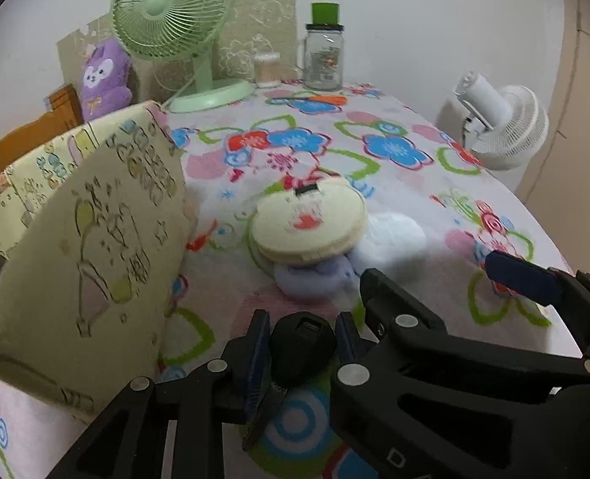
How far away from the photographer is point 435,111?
637 millimetres

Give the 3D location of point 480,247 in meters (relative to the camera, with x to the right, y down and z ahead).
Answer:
(0.142, 0.004, 0.162)

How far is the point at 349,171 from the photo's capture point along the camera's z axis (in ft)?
0.750

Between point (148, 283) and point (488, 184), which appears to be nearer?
point (148, 283)

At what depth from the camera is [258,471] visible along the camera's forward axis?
7.9cm

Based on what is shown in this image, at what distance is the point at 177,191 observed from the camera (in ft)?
0.490

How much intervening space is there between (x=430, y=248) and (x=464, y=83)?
61.2 centimetres

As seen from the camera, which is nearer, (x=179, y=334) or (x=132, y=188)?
(x=132, y=188)

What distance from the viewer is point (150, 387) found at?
0.062 m

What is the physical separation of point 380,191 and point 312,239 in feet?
0.326

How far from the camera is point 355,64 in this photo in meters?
0.525

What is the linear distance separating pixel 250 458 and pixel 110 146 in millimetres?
147

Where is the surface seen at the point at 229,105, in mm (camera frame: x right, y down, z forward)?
(-113, -233, 395)

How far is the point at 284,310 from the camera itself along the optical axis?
136 millimetres

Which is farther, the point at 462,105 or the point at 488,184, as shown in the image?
the point at 462,105

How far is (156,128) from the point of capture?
0.392ft

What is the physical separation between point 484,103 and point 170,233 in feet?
2.321
